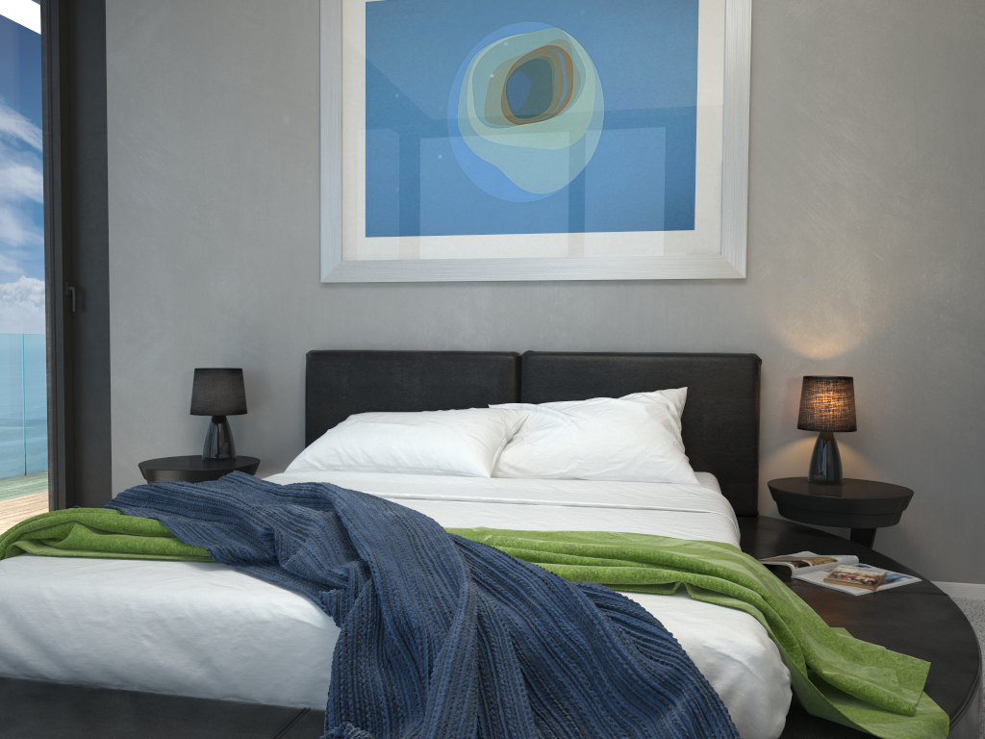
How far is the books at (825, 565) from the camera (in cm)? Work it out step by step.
Opposite edges: (760, 560), (920, 581)
Actual span ≈ 47.8 cm
Span in the image = sqrt((920 - 760)^2 + (581 - 560)^2) = 161 px
Focal length ≈ 850 px
Depth = focal length * actual span / span in the image = 850 * 47.8 / 161 = 252.4 cm
